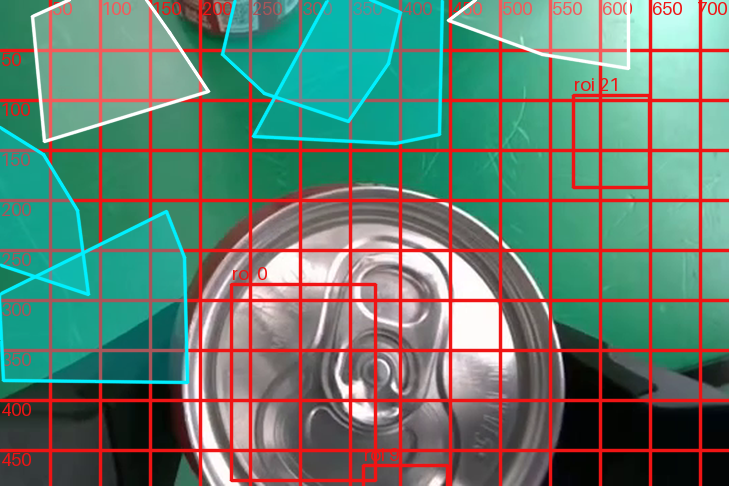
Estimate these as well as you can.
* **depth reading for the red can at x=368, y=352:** 64 millimetres
